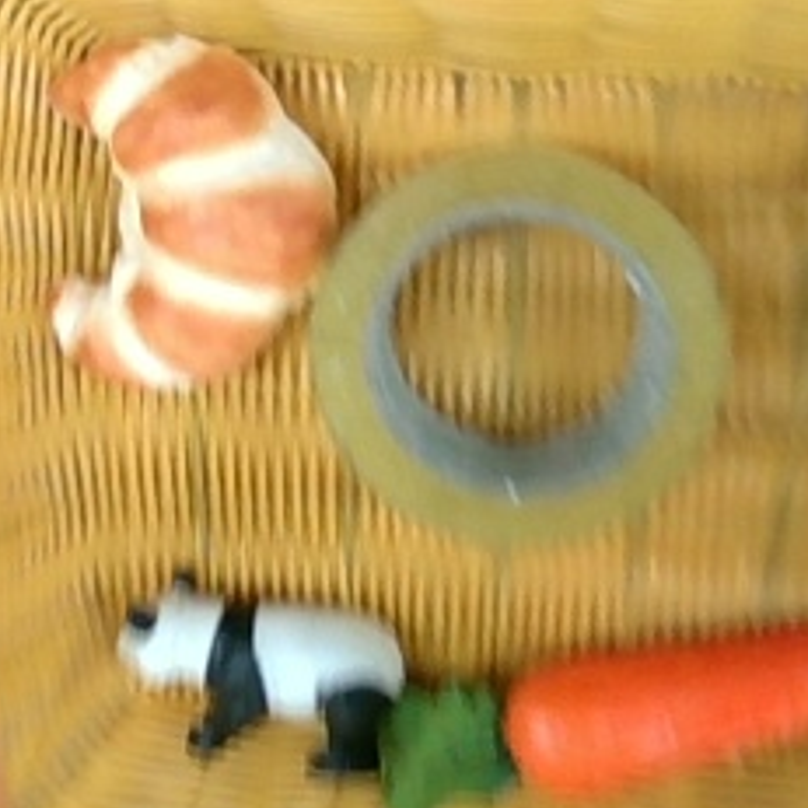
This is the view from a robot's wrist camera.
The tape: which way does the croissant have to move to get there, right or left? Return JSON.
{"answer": "right"}

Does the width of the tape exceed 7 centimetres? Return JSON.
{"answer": true}

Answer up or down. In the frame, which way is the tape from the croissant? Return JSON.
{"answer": "down"}

